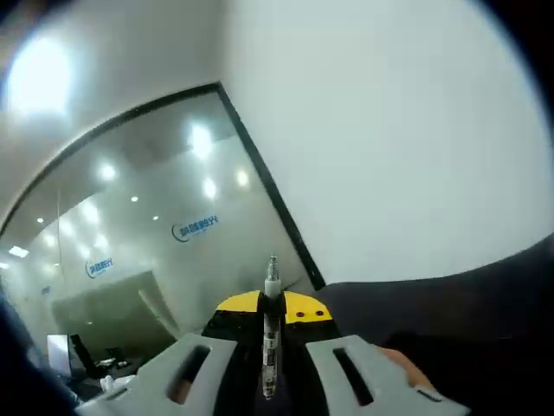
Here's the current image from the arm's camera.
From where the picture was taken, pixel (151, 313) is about 63.6 centimetres away.
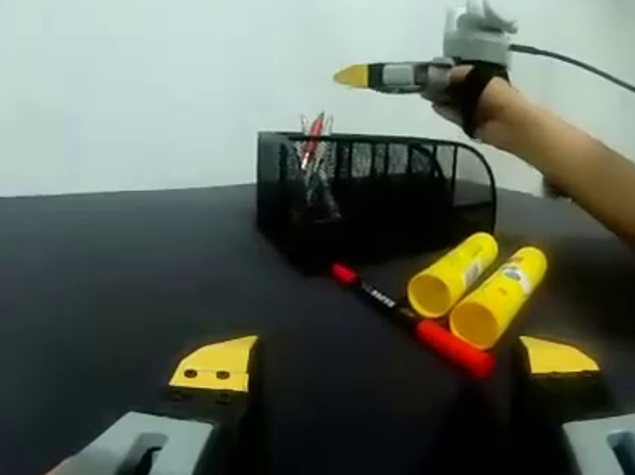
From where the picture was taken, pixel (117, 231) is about 32.3 centimetres away.
